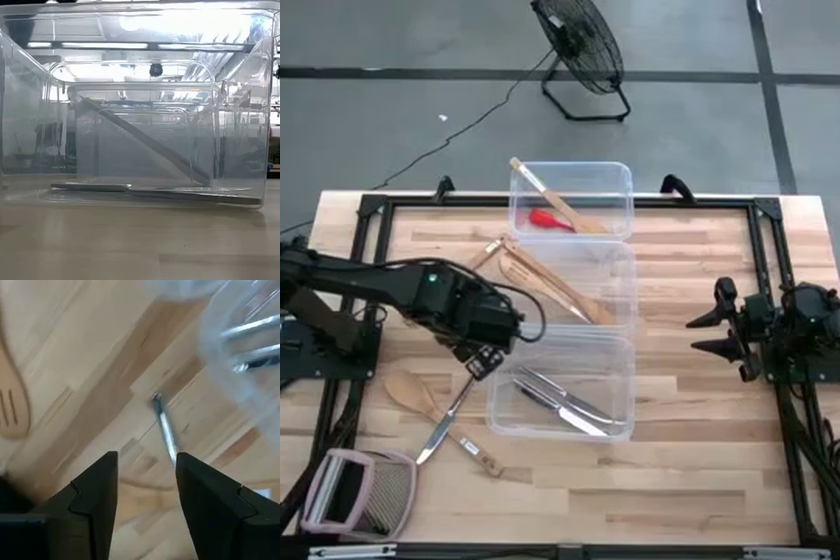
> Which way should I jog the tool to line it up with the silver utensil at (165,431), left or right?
right
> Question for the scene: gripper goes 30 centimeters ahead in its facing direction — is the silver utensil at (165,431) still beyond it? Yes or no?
no
